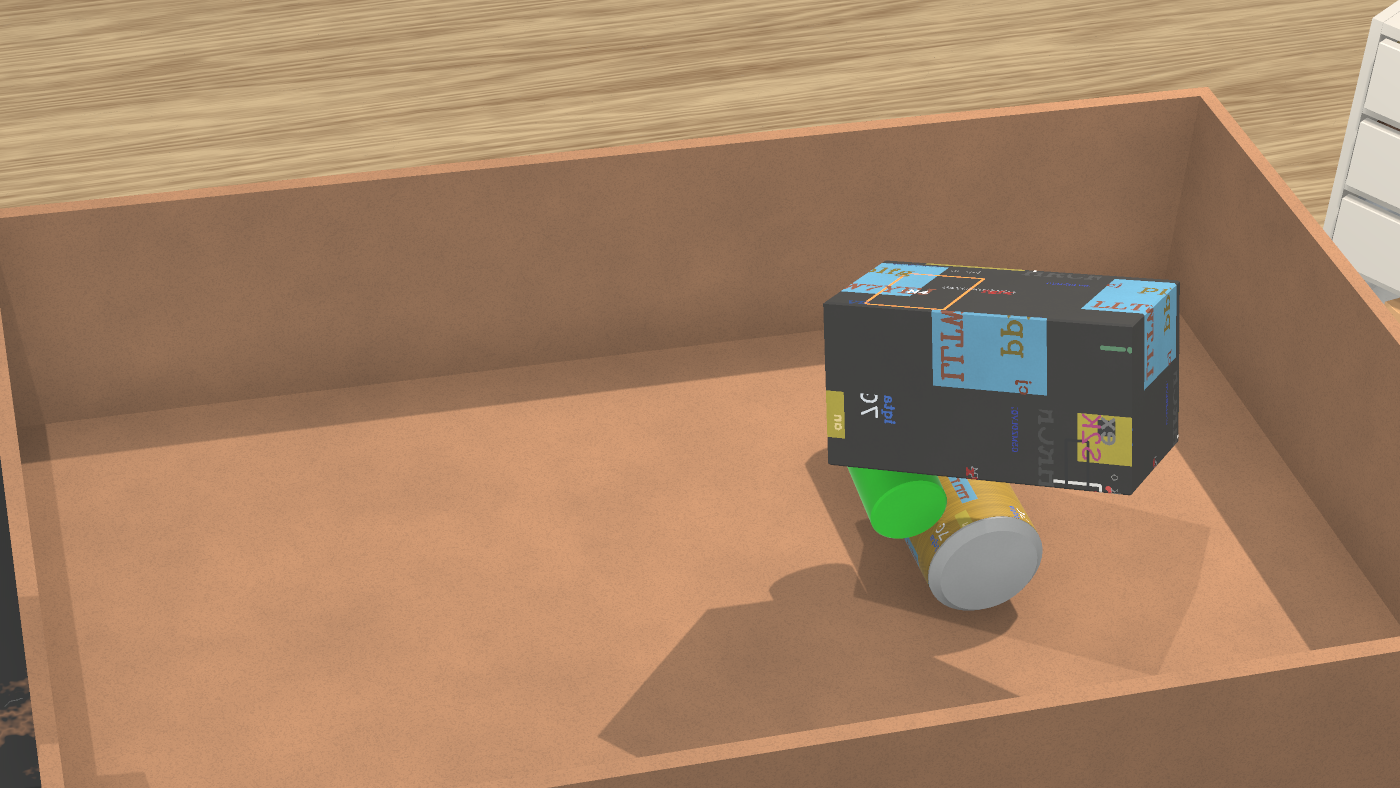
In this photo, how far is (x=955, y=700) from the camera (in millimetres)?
1163

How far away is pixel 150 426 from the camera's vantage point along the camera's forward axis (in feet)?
4.202

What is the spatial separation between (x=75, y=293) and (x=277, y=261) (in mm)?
92

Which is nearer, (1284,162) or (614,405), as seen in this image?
(614,405)

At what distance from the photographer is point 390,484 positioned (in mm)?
1257

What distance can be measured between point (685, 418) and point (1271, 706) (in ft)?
1.227

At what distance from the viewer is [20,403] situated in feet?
4.157

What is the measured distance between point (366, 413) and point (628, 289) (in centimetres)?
14.0

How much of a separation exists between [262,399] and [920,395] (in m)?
0.355

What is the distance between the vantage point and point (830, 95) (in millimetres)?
3259

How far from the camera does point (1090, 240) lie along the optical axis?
1.386 m

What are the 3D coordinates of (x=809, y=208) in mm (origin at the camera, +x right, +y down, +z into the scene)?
(53, -90, 1325)

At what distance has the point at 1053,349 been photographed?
1.080m

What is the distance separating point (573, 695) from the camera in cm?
115.2

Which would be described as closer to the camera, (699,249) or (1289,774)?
(1289,774)

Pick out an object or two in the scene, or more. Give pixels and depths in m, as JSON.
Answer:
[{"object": "box", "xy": [1003, 375], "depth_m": 1.092}]

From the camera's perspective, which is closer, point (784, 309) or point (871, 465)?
point (871, 465)

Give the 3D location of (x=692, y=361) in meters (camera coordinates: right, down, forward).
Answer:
(-0.004, -0.016, 1.346)
